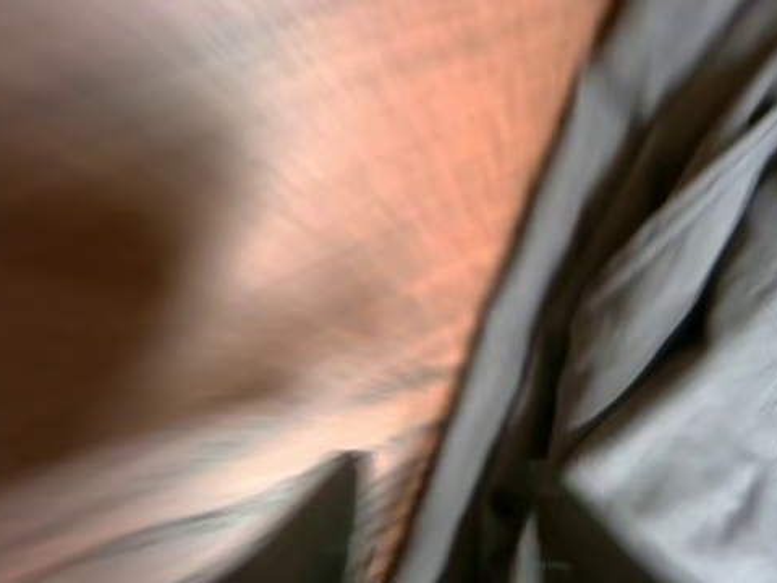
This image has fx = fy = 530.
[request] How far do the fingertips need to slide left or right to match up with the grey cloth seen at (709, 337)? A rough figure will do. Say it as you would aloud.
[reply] seven centimetres right
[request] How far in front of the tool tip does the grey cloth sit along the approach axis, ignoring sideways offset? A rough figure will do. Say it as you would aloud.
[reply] six centimetres
